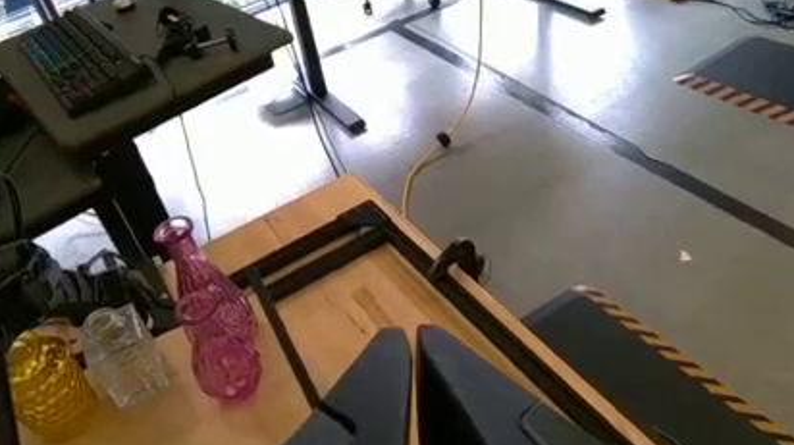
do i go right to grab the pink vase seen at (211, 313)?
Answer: No
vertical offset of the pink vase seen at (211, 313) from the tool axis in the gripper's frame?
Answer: Down by 172 mm
